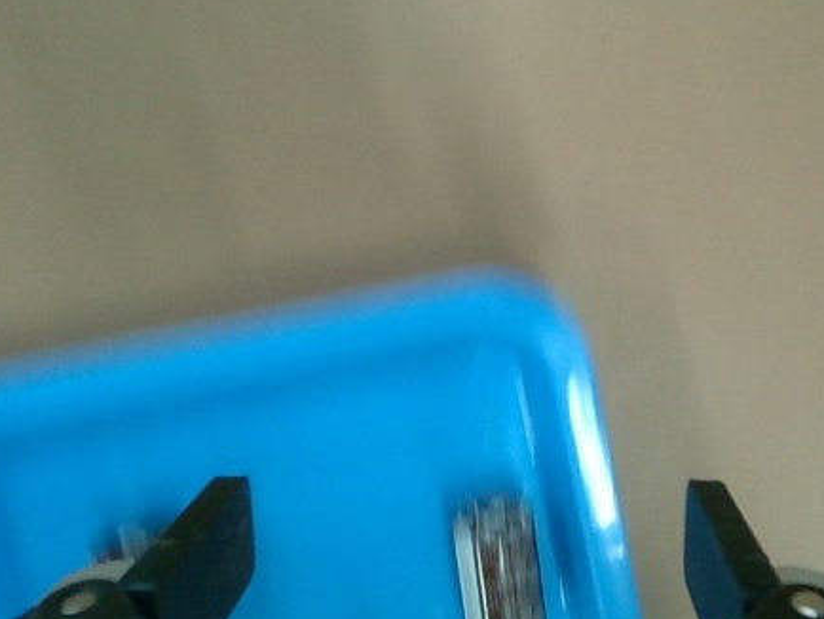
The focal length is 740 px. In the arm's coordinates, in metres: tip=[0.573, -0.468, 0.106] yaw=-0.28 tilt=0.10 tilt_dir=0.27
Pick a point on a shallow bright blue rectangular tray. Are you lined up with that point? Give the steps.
Shallow bright blue rectangular tray: at (371, 412)
Where the gripper would land: (463, 397)
Offset right in the picture ≈ -0.034 m
Offset up in the picture ≈ -0.005 m
Picture right, in the arm's axes = (cos(yaw), sin(yaw)) = (cos(-0.28), sin(-0.28)) = (0.961, -0.276)
Picture up, in the arm's axes = (-sin(yaw), cos(yaw)) = (0.276, 0.961)
Move = offset right × picture right + offset up × picture up = -0.034 × (0.961, -0.276) + (-0.005) × (0.276, 0.961) = (-0.034, 0.005) m
Target = tip + move = (0.573, -0.468) + (-0.034, 0.005) = (0.539, -0.463) m
Length of the move = √((-0.034)² + 0.005²) = 0.034 m
Lined up (within 0.02 m)? 0.034 ≥ 0.02, so no
